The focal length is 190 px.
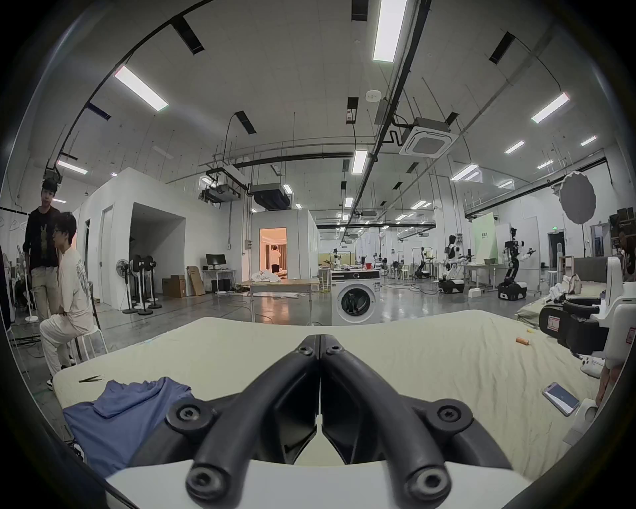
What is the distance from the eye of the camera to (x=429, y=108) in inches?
148.30

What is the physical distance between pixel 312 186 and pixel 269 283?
7.928 meters

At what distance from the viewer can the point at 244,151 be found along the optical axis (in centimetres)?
613.4

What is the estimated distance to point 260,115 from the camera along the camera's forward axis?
450.7 cm

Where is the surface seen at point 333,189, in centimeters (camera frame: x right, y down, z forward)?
(79.7, -330.3, 913.5)

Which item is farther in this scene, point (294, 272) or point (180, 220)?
point (294, 272)

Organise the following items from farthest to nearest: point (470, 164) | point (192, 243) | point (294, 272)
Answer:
1. point (294, 272)
2. point (192, 243)
3. point (470, 164)

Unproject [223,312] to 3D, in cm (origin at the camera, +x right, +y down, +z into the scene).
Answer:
(-187.1, 115.9, 333.1)

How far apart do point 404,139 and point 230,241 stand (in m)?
6.454

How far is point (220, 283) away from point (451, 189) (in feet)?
30.632

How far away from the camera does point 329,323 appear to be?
277.5 cm

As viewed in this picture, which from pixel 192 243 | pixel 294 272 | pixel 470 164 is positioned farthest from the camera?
pixel 294 272

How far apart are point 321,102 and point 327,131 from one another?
130.9 cm

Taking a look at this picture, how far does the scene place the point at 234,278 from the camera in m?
6.526

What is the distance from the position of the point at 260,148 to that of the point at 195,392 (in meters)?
7.432

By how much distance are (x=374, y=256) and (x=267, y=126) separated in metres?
6.667

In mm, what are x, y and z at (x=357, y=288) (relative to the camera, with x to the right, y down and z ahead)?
(464, 401, 2163)

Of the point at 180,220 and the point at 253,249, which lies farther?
the point at 253,249

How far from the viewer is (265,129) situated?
5164 millimetres

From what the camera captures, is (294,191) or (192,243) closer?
(192,243)

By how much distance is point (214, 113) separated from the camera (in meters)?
4.003

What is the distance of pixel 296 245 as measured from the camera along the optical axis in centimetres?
725.3

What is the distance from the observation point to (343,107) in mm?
4348
